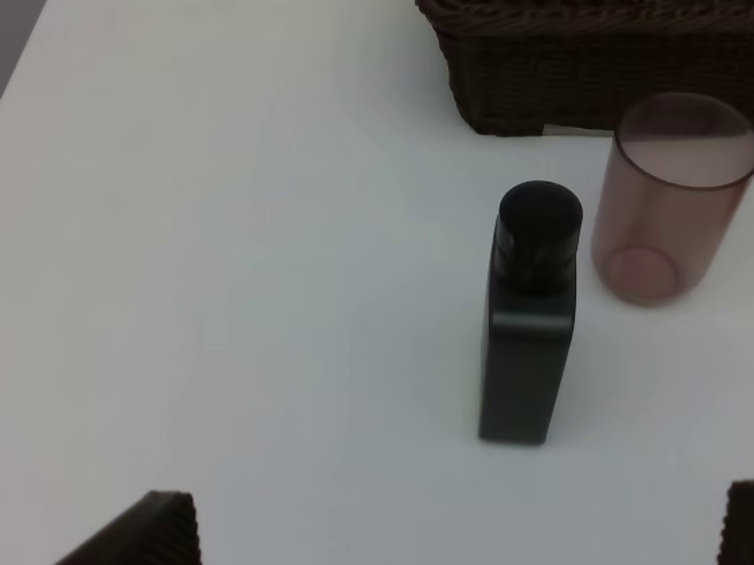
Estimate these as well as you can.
### Where is the dark pump bottle relative to the mauve cup in the image, left or right?
Options: right | left
left

### Depth relative to the camera, the dark brown basket located at (540, 55) vs the dark pump bottle: closer or farther?
Options: closer | farther
farther

### I need the dark brown basket located at (540, 55) lined up with the gripper without moving the gripper. Should I move it left or right, as it appears in the image?
Options: left | right
left

### Relative to the dark pump bottle, is the mauve cup up or down in the image?
Options: up | down
up

